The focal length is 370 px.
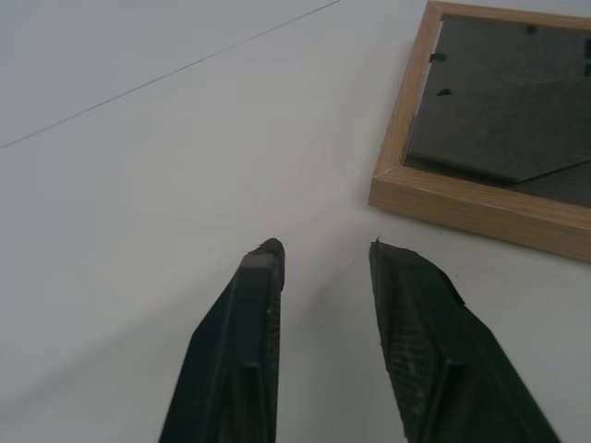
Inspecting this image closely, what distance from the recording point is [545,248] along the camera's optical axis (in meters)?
0.12

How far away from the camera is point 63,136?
0.17 m

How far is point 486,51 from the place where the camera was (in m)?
0.16

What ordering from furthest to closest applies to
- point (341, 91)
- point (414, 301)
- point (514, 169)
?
point (341, 91)
point (514, 169)
point (414, 301)

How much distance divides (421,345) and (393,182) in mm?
69

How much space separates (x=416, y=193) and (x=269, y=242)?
0.06 metres

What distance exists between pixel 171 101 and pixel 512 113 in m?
0.15

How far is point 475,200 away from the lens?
0.379 feet

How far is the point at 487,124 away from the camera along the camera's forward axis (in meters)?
0.13

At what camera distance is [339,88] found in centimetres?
17.8

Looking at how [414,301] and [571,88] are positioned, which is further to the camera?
[571,88]

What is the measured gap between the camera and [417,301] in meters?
0.07

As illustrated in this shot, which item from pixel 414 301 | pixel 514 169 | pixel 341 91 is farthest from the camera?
pixel 341 91

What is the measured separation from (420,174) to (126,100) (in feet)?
0.50

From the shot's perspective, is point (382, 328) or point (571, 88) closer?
point (382, 328)

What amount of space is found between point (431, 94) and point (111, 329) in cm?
14.3

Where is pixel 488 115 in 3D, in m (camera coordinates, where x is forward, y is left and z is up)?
(0.132, -0.071, 0.039)

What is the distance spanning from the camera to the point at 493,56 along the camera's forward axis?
0.15 meters

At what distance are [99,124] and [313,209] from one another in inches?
4.66

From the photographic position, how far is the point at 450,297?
6.8 centimetres

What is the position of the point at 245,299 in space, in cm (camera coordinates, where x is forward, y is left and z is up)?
(6.9, 0.9, -1.4)

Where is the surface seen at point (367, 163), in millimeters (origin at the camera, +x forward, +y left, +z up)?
(150, -29, 24)

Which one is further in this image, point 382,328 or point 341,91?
point 341,91
